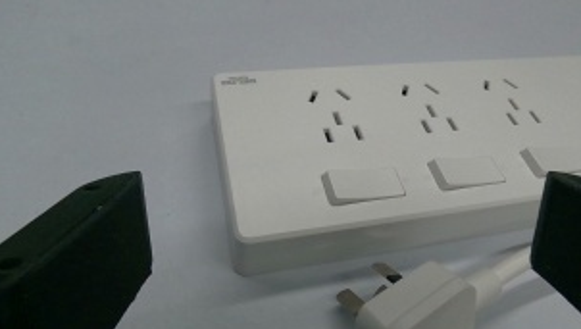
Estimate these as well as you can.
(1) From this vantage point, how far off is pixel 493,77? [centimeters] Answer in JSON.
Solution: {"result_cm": 20}
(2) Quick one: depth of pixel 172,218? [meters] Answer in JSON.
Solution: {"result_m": 0.17}
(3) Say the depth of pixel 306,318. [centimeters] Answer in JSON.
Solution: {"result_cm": 14}
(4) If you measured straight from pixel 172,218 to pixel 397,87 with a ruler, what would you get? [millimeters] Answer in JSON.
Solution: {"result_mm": 114}
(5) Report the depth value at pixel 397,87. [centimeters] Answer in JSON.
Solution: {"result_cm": 19}
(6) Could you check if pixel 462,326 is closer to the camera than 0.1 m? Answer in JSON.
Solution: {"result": false}
